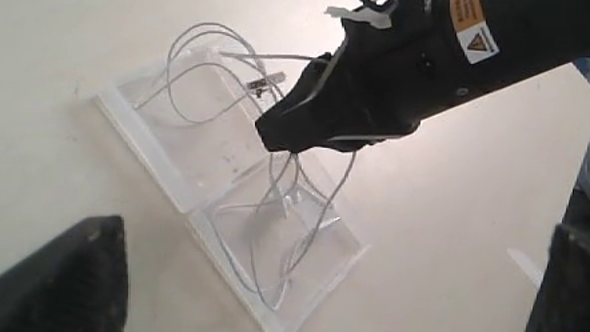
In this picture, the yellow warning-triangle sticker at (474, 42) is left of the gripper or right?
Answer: right
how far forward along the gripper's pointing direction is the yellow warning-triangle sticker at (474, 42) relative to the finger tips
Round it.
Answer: 19 cm
